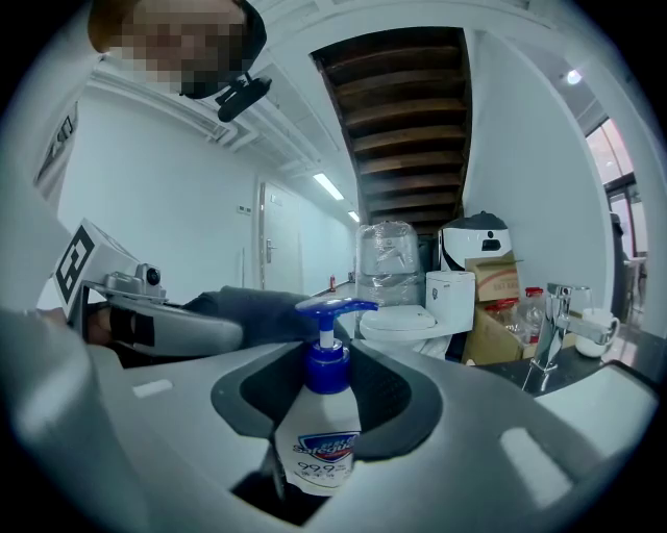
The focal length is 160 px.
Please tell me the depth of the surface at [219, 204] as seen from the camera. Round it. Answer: That's 1.5 metres.
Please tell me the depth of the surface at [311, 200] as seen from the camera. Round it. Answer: That's 3.2 metres.
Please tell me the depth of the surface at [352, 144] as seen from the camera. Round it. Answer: That's 1.4 metres.
